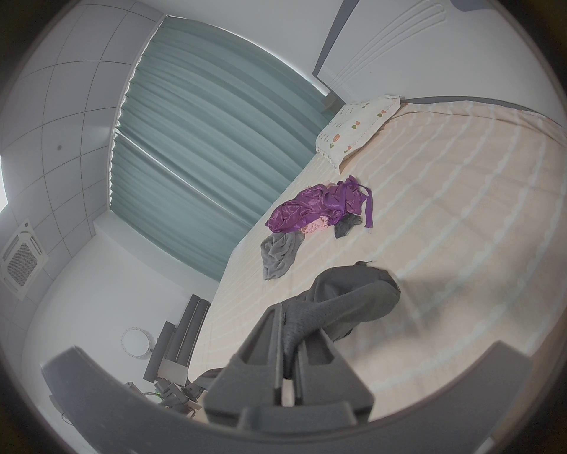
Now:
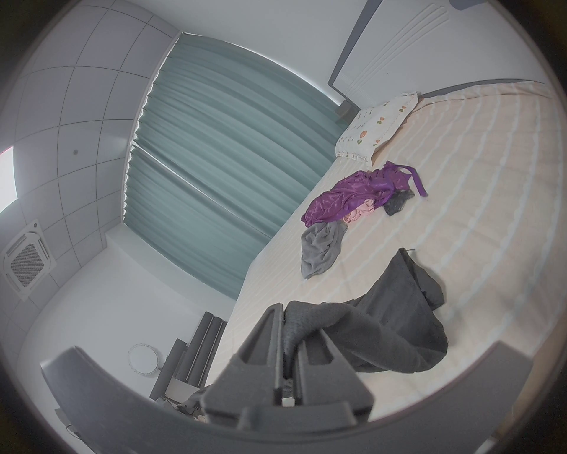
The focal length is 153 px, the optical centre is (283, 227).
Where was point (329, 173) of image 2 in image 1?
[306, 171]
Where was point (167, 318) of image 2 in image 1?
[156, 302]
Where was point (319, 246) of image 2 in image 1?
[274, 255]
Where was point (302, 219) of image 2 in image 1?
[266, 224]
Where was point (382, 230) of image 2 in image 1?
[327, 251]
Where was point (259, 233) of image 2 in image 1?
[241, 221]
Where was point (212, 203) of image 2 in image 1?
[195, 191]
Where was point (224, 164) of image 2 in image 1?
[206, 152]
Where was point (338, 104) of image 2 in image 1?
[325, 94]
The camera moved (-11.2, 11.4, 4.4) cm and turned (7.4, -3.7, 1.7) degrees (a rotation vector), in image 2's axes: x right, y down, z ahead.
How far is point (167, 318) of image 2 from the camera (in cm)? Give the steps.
In image 1: (156, 302)
Lens distortion: too large to triangulate
Depth by eye: about 191.5 cm
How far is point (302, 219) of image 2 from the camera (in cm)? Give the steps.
In image 1: (266, 224)
Lens distortion: small
Without the rotation = (266, 224) rotated by (-7.4, 3.7, -1.7) degrees = (276, 244)
Disparity in x = 276 - 302 = -26 px
Pixels from centre = 276 - 283 = -7 px
Depth = (focal length * move right - pixels from centre * move ahead) / disparity = (153 * (-11.2) - (-7) * 4.4) / (-26) = (-1713.6 - (-30.8)) / (-26) = -1682.8 / (-26) = 64.7 cm
